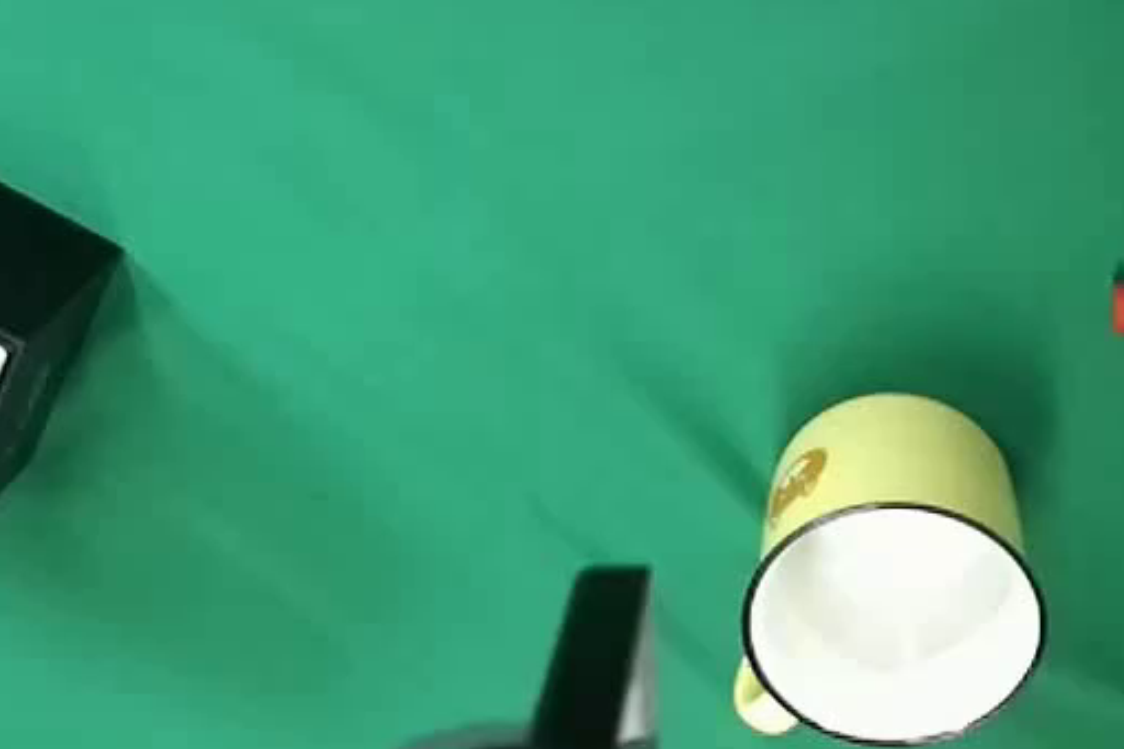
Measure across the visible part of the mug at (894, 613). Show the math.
Physical size ≈ 11.7 cm
Opposite edges: (880, 743), (918, 397)
Size in the image = √((918 − 880)² + (743 − 397)²) = 348 px
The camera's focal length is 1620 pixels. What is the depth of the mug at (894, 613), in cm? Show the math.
Depth = focal length × physical size / size in the image = 1620 × 11.7 / 348 = 54.5 cm
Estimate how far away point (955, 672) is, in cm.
54.8
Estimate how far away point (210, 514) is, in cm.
60.9
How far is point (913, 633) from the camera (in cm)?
57.3
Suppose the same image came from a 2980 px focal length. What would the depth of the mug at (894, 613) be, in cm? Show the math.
Depth = focal length × physical size / size in the image = 2980 × 11.7 / 348 = 100.2 cm
